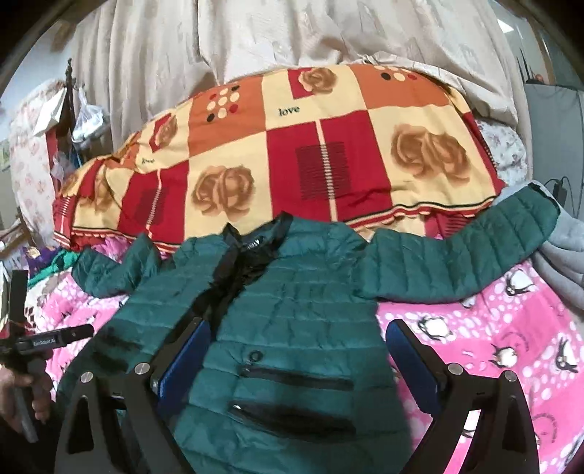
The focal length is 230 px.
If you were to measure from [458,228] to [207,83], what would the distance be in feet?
3.28

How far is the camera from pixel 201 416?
0.16m

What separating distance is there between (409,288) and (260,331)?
223 millimetres

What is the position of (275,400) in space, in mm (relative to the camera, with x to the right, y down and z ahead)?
(-17, 131, 177)

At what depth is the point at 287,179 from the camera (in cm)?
51.4

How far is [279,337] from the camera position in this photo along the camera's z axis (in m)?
0.25

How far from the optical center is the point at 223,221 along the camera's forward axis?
55.8 cm

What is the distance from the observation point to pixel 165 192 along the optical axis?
2.034 feet

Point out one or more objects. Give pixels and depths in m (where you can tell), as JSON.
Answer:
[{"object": "jacket", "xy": [292, 298], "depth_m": 0.324}, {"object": "grey garment", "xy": [562, 247]}, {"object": "blanket", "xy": [511, 346]}]

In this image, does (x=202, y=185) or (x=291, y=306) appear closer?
(x=291, y=306)

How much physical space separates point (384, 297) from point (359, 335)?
0.09 m

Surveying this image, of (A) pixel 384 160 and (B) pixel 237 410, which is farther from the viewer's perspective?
(A) pixel 384 160

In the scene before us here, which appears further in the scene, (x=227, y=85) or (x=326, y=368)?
(x=227, y=85)

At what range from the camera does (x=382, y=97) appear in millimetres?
439

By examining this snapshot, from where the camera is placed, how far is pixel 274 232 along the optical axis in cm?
49.3

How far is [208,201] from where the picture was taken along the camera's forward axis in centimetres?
57.2

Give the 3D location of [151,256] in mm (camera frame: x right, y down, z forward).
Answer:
(-335, -5, 453)

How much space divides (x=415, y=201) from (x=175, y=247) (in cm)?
63.3
